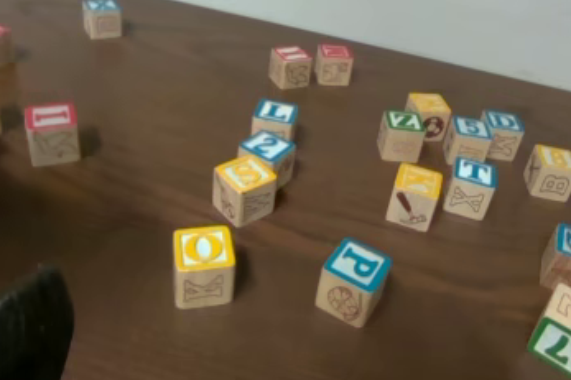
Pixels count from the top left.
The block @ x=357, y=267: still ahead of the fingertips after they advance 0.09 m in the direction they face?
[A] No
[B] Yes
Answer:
B
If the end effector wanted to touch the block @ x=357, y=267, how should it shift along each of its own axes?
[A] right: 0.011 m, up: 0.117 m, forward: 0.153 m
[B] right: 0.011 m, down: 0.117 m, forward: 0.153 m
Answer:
B
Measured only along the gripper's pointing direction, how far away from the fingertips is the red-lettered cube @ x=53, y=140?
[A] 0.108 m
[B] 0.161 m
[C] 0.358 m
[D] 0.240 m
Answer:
D
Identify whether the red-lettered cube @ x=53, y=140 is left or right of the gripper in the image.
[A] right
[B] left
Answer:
B
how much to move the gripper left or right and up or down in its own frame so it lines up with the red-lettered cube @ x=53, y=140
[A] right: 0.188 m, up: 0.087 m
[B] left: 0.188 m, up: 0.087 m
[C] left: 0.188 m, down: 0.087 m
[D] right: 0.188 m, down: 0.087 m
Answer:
C
